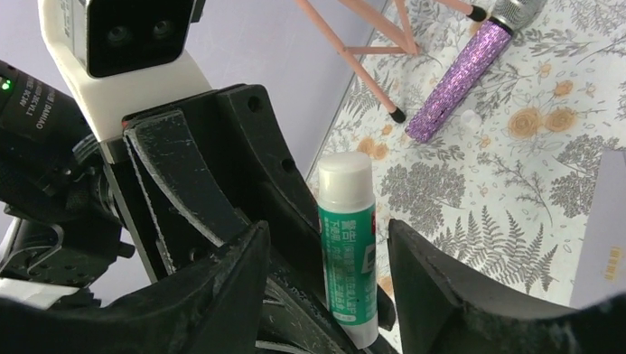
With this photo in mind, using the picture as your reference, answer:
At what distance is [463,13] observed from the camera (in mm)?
590

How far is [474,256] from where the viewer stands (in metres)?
0.464

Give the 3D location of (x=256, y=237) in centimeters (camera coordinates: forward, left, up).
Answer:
(12.4, 1.7, -1.9)

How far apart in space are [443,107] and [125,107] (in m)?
0.458

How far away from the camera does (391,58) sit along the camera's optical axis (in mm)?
699

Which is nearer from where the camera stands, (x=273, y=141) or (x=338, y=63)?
(x=273, y=141)

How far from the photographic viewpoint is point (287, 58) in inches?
31.03

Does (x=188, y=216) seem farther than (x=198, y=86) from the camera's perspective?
No

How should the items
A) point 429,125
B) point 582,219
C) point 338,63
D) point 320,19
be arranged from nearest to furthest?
1. point 582,219
2. point 320,19
3. point 429,125
4. point 338,63

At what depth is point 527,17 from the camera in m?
0.477

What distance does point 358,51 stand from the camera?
0.572 m

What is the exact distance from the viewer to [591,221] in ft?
1.225

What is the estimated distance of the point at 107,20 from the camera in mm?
139

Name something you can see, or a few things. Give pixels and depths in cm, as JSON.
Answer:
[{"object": "purple glitter microphone", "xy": [471, 58], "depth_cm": 50.8}, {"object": "glue stick", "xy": [347, 248], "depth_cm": 13.2}]

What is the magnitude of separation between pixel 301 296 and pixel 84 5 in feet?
0.406

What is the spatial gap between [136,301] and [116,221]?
0.196 meters

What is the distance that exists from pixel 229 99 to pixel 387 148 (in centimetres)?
49.3

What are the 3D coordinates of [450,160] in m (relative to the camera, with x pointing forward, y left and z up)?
(0.533, -0.190, 0.023)
